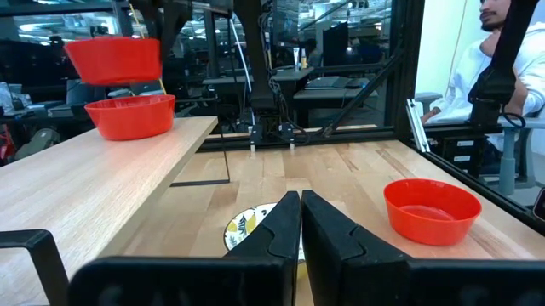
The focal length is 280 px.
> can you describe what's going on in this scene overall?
a black gripper is reaching over a light wooden table with a red bowl on the right and a patterned white dish partly hidden in the middle. on the left there's a raised wooden surface with a red bowl on it and another red bowl just above. behind the black frame you can see an office-like room with desks and monitors, and a person in white sitting at the right.
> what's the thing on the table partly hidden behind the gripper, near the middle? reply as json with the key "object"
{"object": "round white dish with a yellow pattern"}
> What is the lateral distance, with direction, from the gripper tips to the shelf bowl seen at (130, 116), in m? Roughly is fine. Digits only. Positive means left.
0.20
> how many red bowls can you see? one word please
three
